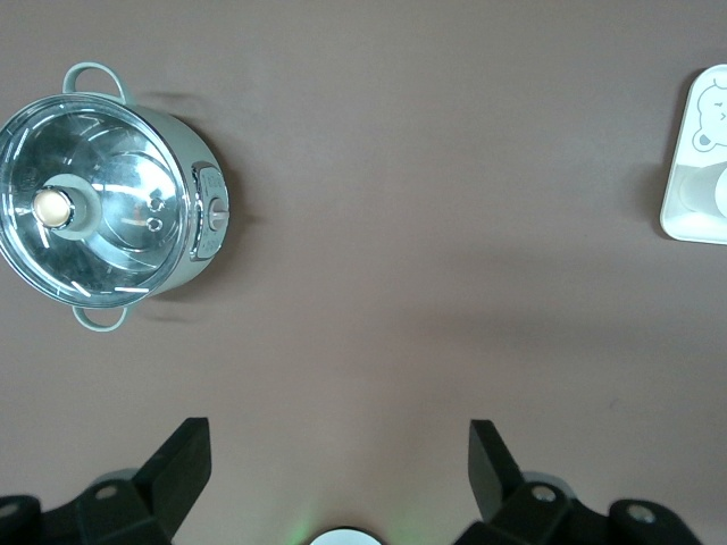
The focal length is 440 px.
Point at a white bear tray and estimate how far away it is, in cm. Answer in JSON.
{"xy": [695, 201], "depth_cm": 56.1}
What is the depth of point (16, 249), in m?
0.503
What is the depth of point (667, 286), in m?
0.614
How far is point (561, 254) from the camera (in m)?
0.613
